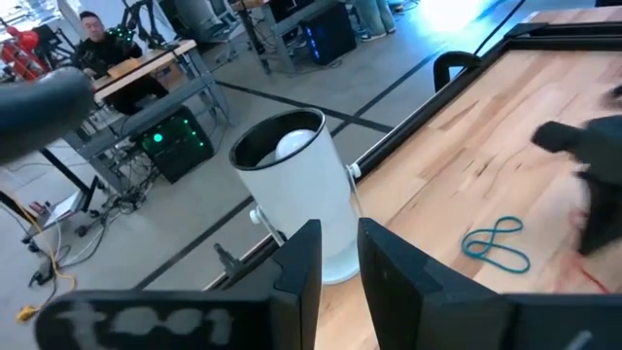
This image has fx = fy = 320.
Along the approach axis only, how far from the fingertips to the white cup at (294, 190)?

18.6 cm

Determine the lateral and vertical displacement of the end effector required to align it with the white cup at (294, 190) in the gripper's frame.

2.8 cm to the left / 5.9 cm down

